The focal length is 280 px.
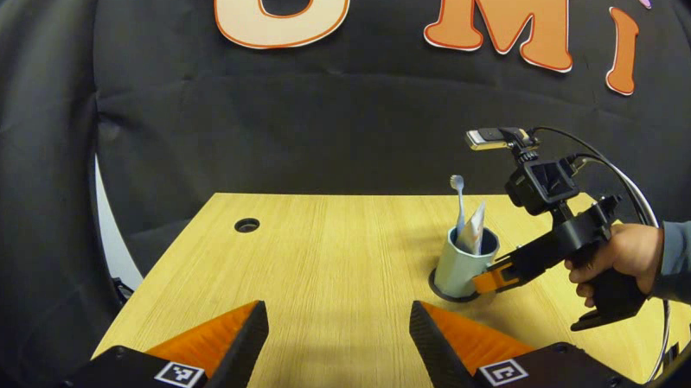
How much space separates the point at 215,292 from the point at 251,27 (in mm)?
575

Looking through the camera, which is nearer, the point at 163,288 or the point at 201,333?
the point at 201,333

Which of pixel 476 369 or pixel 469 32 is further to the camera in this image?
pixel 469 32

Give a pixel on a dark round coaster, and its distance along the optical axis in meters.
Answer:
(440,294), 0.403 meters

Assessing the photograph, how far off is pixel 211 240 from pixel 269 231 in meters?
0.126

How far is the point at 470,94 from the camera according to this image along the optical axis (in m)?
0.543

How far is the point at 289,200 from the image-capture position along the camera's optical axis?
26.54 inches

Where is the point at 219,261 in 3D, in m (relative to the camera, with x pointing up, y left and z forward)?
(-0.145, 0.234, 0.465)

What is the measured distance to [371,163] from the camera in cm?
65.3

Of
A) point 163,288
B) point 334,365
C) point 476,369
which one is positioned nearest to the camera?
point 476,369

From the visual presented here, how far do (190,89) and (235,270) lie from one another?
17.97 inches

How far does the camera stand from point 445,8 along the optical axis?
0.420 metres

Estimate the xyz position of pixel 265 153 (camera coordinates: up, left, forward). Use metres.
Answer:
(0.108, 0.188, 0.628)

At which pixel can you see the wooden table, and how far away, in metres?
(319, 241), 0.536 metres

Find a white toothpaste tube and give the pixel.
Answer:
(475, 232)

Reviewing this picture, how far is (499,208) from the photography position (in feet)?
2.162

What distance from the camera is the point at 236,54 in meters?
0.479

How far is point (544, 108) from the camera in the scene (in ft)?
1.814

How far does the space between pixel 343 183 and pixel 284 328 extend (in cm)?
43.0

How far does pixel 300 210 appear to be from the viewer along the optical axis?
0.634 m

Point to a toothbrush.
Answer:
(457, 194)
